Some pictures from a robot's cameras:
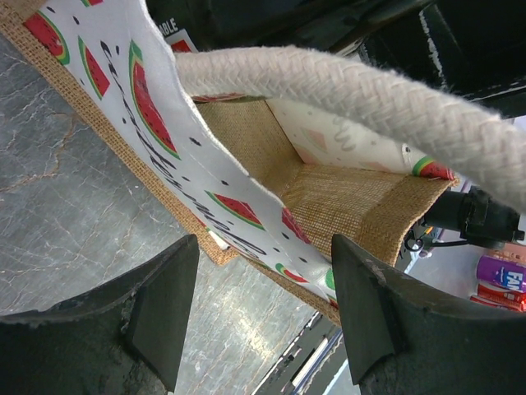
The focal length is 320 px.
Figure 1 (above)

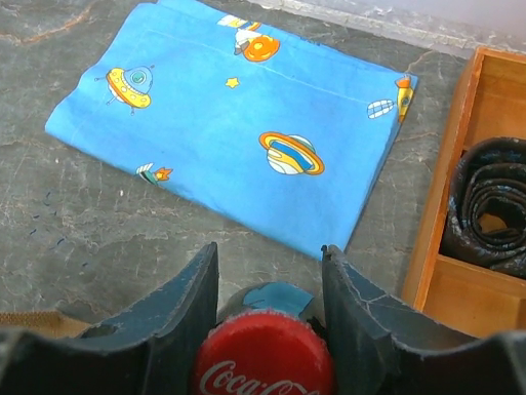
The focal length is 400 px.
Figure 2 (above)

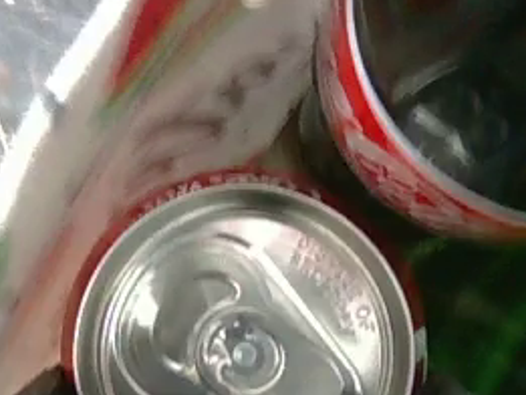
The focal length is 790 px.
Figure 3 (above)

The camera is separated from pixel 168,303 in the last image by twelve centimetres.
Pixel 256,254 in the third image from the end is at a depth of twenty centimetres.
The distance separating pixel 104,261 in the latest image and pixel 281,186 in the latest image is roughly three centimetres.
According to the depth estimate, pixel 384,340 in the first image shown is eight centimetres from the camera.
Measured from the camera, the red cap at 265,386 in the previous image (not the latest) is nine centimetres away.
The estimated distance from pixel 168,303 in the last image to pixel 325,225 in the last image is three centimetres.
